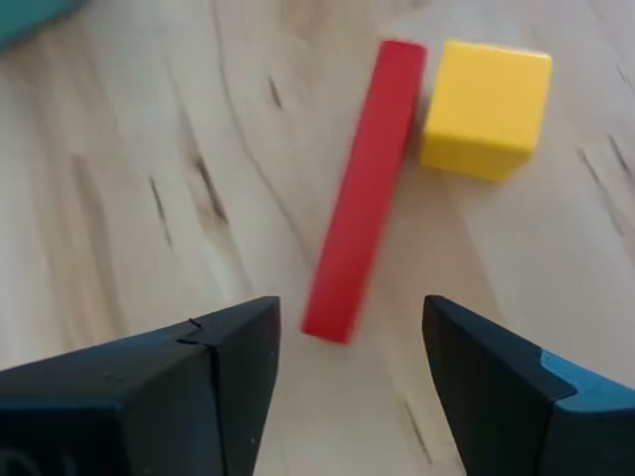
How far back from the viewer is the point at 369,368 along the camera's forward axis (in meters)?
0.140

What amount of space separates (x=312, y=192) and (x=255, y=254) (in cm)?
3.0

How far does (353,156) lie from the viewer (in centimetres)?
12.4

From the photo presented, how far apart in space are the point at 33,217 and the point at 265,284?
0.099 metres

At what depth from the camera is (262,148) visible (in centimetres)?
15.8

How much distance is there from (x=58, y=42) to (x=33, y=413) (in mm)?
194

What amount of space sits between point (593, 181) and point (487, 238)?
0.038 metres

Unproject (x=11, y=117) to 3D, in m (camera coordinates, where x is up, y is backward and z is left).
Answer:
(0.051, -0.177, 0.128)

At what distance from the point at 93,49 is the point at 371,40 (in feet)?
0.375

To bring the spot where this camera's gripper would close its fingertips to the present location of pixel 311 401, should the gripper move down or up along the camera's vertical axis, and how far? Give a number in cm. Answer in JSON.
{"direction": "down", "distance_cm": 3.4}

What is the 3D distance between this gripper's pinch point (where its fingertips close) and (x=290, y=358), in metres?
0.044

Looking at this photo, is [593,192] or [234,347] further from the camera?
[593,192]

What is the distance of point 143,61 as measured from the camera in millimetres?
172

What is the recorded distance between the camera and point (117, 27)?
0.176 m

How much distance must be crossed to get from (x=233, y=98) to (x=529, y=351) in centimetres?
13.4

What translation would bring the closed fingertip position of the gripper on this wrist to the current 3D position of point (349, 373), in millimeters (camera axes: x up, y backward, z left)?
(-24, -31, -2)

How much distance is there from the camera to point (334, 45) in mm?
160

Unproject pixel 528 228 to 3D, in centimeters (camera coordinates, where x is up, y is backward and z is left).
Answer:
(0.3, -14.0, -6.9)

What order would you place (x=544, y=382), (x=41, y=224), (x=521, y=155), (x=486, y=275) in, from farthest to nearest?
(x=41, y=224)
(x=486, y=275)
(x=521, y=155)
(x=544, y=382)

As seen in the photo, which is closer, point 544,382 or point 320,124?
point 544,382

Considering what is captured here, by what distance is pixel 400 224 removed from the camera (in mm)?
146

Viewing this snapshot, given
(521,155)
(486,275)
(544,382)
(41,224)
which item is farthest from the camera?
(41,224)

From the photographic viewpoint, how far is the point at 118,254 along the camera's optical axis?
0.159 metres

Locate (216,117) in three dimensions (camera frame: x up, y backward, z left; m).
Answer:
(0.046, -0.163, 0.039)

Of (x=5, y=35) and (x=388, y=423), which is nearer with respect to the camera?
(x=388, y=423)

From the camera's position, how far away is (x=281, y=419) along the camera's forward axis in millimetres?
141

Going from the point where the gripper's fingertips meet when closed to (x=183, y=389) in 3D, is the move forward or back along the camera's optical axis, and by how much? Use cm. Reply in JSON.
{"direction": "back", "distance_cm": 5.8}
